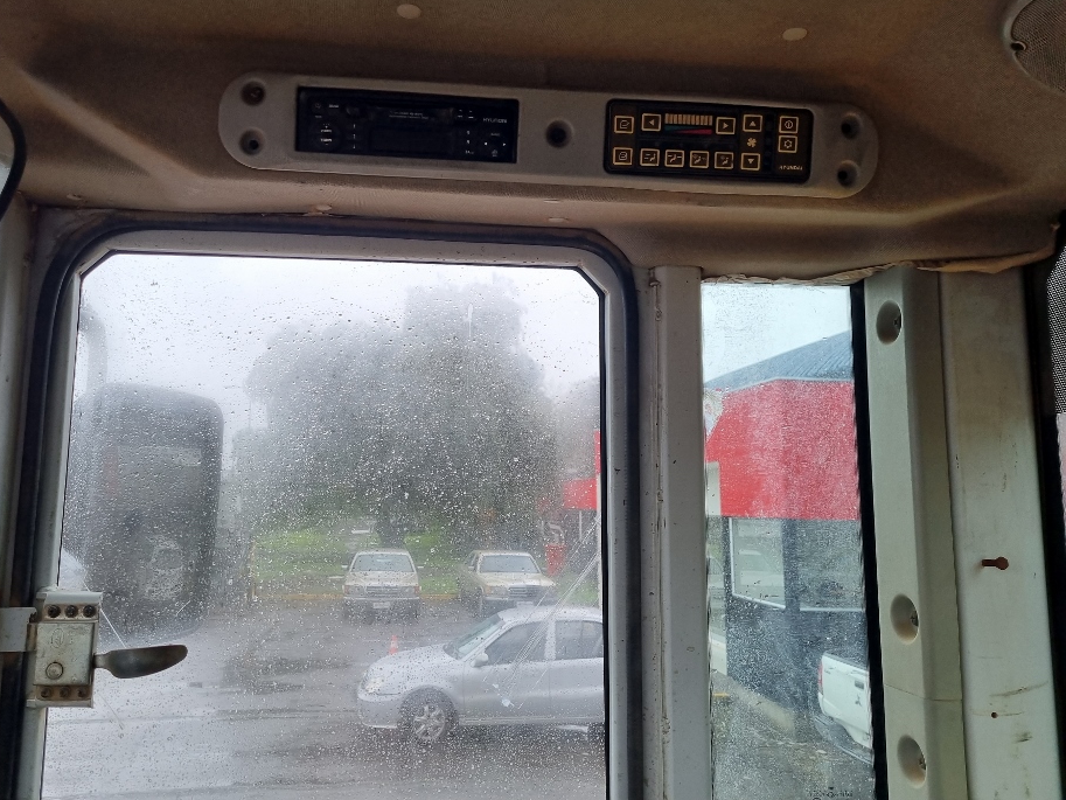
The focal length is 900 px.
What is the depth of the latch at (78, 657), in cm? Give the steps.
Edges: (28, 647), (186, 647)
Actual span ~ 13.0 cm
Span in the image = 186 - 28 = 158 px
Depth = focal length * actual span / span in the image = 900 * 13.0 / 158 = 74.1 cm
